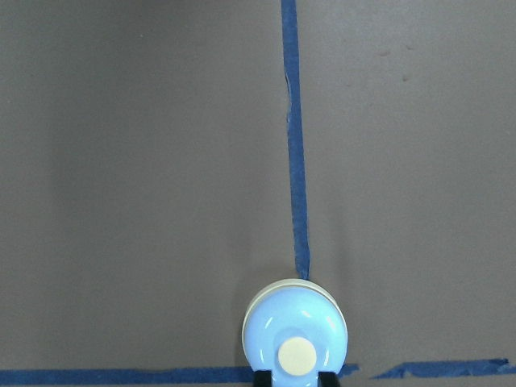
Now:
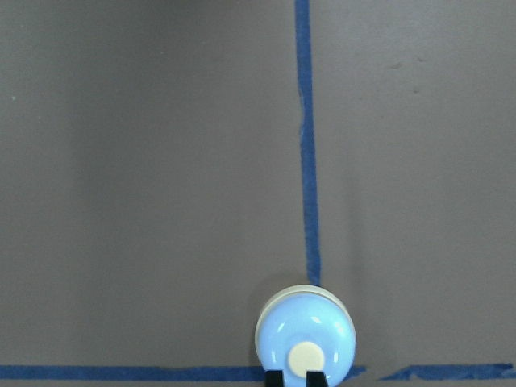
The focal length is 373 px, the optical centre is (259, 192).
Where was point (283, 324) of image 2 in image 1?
[271, 319]
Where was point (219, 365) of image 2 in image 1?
[202, 367]
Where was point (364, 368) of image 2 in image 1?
[355, 366]
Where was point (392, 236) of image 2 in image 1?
[383, 227]
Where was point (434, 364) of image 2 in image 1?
[428, 360]
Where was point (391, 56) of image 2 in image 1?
[379, 43]
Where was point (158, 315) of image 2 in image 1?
[137, 314]
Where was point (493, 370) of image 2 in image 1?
[488, 366]
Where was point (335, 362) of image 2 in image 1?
[327, 359]
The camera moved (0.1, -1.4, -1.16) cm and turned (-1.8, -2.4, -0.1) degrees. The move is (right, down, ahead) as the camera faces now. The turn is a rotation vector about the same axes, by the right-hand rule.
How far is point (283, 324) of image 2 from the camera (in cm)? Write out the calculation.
In image 1: (271, 319)
Lens distortion: small
Corrected for the turn = (271, 319) rotated by (1.8, 2.4, 0.1) degrees = (286, 306)
Shift in y = 306 − 324 = -18 px
Pixels from centre = 306 − 192 = 114 px
Depth = (focal length × move down − pixels from centre × move ahead) / shift = (373 × (-1.4) − 114 × (-1.16)) / (-18) = (-522.2 − (-132.24)) / (-18) = -389.96 / (-18) = 21.7 cm
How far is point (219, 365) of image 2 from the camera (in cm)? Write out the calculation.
In image 1: (202, 367)
Lens distortion: small
Corrected for the turn = (202, 367) rotated by (1.8, 2.4, 0.1) degrees = (218, 352)
Shift in y = 352 − 365 = -13 px
Pixels from centre = 352 − 192 = 160 px
Depth = (focal length × move down − pixels from centre × move ahead) / shift = (373 × (-1.4) − 160 × (-1.16)) / (-13) = (-522.2 − (-185.6)) / (-13) = -336.6 / (-13) = 25.9 cm
